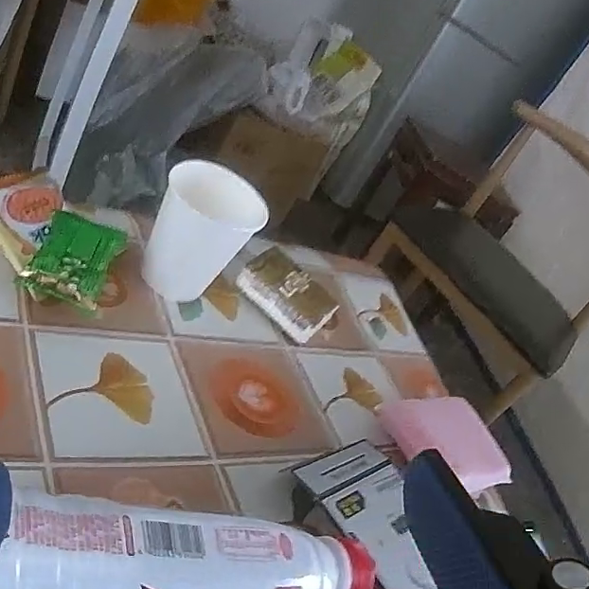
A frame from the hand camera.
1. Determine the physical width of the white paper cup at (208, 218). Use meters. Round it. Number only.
0.06
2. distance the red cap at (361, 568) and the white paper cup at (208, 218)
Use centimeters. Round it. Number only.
23
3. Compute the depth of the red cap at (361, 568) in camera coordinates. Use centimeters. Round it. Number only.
26
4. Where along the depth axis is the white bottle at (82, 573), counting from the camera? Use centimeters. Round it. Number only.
19
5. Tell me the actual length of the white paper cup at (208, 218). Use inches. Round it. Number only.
4
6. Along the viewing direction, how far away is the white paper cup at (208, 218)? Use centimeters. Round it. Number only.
37
